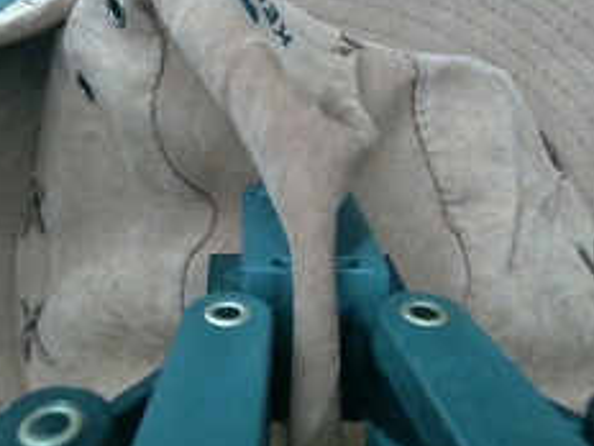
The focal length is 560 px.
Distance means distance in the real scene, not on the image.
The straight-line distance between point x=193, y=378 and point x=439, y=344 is 1 inch.
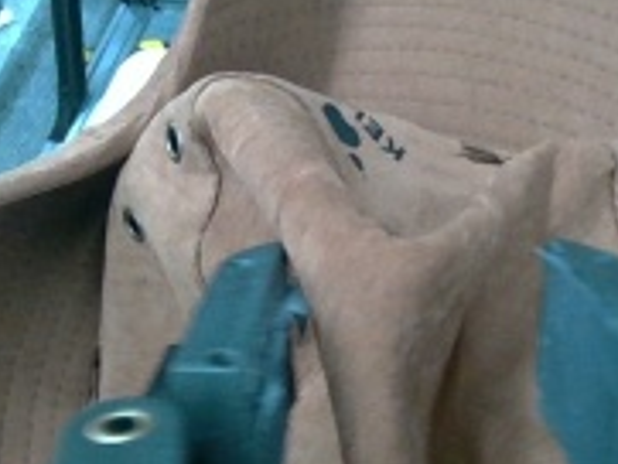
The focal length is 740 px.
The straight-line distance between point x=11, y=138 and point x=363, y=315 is 59 inches.
